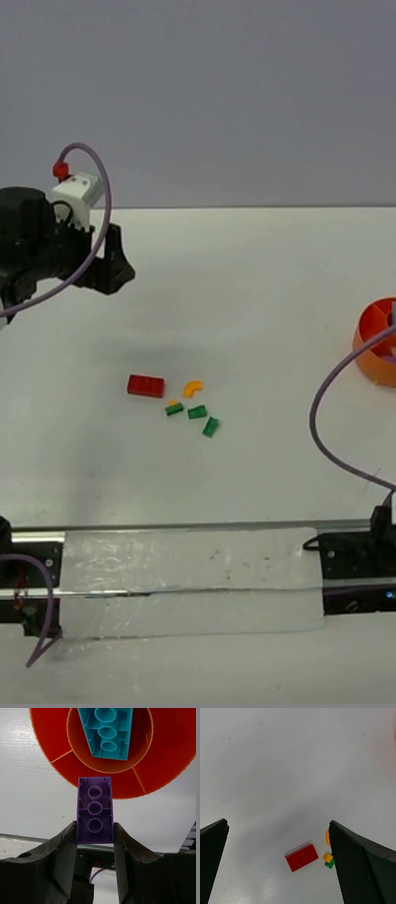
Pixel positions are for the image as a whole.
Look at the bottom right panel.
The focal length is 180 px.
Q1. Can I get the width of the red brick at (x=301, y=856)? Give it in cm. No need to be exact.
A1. To grasp the red brick at (x=301, y=856), the gripper must open about 4 cm.

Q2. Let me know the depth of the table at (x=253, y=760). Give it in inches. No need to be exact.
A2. The estimated depth of the table at (x=253, y=760) from the camera is 15 in.

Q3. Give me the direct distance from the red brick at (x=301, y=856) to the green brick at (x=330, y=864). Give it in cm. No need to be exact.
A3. The red brick at (x=301, y=856) and the green brick at (x=330, y=864) sit about 7 cm from each other.

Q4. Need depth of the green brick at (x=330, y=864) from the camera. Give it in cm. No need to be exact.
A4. The green brick at (x=330, y=864) lies at roughly 38 cm from the camera.

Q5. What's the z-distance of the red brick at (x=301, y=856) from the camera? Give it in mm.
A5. The red brick at (x=301, y=856) sits 361 mm from the camera.

